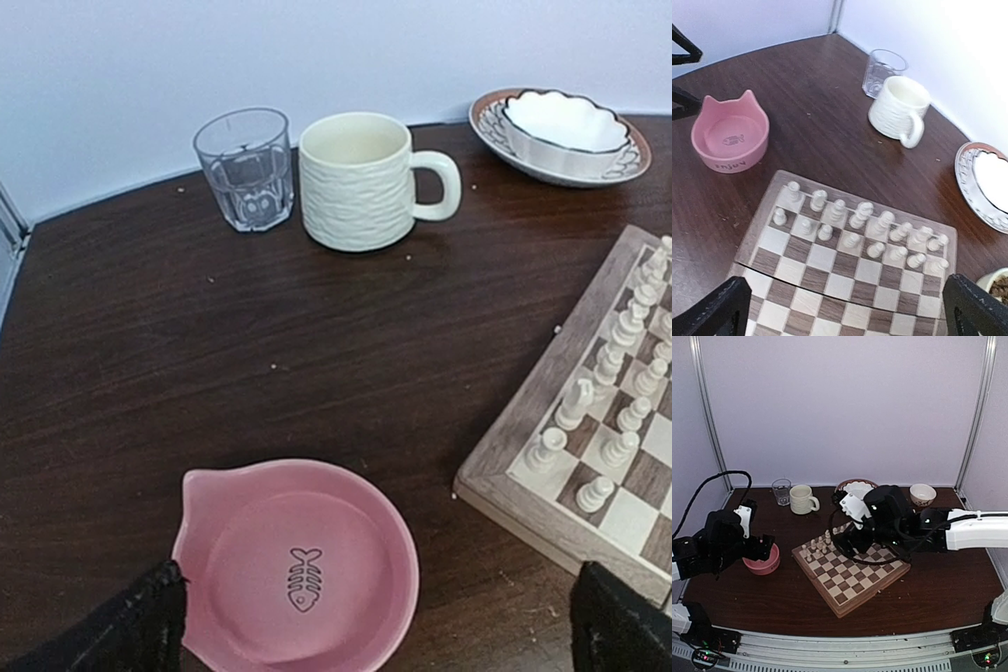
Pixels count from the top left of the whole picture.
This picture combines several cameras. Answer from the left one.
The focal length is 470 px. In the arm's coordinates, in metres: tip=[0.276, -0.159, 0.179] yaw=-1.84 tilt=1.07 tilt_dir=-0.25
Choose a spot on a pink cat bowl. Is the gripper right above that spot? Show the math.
Pink cat bowl: at (244, 560)
Going straight down, the gripper lands at: (387, 627)
Gap right in the picture ≈ -0.081 m
Gap up in the picture ≈ 0.036 m
Picture right, in the arm's axes = (cos(yaw), sin(yaw)) = (cos(-1.84), sin(-1.84)) = (-0.266, -0.964)
Picture up, in the arm's axes = (-sin(yaw), cos(yaw)) = (0.964, -0.266)
Move = gap right * picture right + gap up * picture up = -0.081 * (-0.266, -0.964) + 0.036 * (0.964, -0.266) = (0.056, 0.069) m
New position = tip + move = (0.276, -0.159) + (0.056, 0.069) = (0.332, -0.090) m
Length of the move = sqrt(0.056^2 + 0.069^2) = 0.089 m
Lined up (within 0.02 m)? 0.089 >= 0.02, so no
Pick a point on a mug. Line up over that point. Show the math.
Mug: at (356, 183)
Going straight down, the gripper lands at: (387, 627)
Gap right in the picture ≈ -0.022 m
Gap up in the picture ≈ 0.286 m
Picture right, in the arm's axes = (cos(yaw), sin(yaw)) = (cos(-1.84), sin(-1.84)) = (-0.266, -0.964)
Picture up, in the arm's axes = (-sin(yaw), cos(yaw)) = (0.964, -0.266)
Move = gap right * picture right + gap up * picture up = -0.022 * (-0.266, -0.964) + 0.286 * (0.964, -0.266) = (0.282, -0.055) m
New position = tip + move = (0.276, -0.159) + (0.282, -0.055) = (0.558, -0.214) m
Length of the move = sqrt(0.282^2 + (-0.055)^2) = 0.287 m
Already lined up (within 0.02 m)? 0.287 >= 0.02, so no
